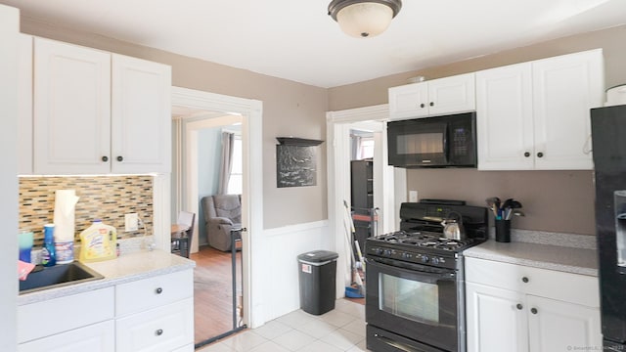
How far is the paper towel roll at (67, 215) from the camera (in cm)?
220.3
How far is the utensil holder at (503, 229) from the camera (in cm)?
275.6
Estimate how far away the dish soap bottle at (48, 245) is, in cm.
214.5
